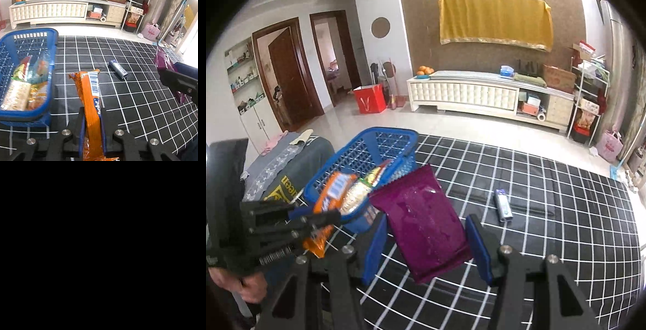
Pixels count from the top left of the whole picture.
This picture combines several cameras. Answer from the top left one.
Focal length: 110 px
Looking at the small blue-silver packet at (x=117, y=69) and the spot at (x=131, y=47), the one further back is the spot at (x=131, y=47).
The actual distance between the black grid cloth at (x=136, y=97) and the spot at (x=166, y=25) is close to 197.9 cm.
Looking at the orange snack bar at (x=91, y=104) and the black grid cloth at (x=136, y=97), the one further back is the black grid cloth.
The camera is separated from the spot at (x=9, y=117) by 12.2 cm.
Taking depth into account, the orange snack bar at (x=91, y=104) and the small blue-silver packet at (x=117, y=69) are 31.1 cm apart.
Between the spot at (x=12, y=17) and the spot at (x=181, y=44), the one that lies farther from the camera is the spot at (x=181, y=44).
